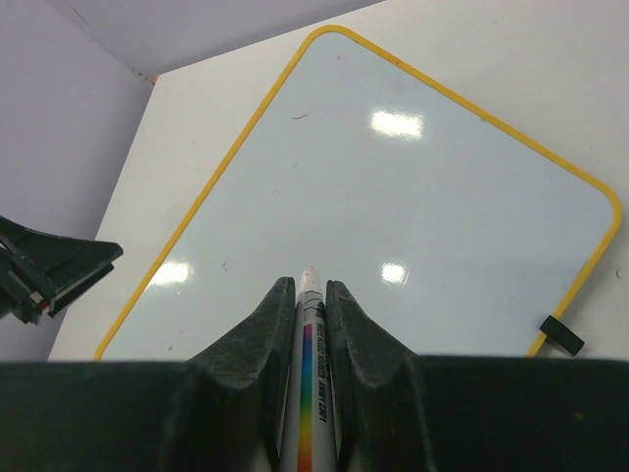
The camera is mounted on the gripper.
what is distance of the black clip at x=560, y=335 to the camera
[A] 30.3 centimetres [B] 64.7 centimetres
A
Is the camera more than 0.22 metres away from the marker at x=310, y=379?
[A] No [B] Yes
A
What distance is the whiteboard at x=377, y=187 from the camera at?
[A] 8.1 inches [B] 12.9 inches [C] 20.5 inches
B
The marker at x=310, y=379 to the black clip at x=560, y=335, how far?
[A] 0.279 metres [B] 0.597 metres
A
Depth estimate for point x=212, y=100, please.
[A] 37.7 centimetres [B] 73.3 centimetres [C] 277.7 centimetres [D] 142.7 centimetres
B
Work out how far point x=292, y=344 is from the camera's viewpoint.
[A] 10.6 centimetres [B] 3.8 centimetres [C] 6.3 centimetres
A
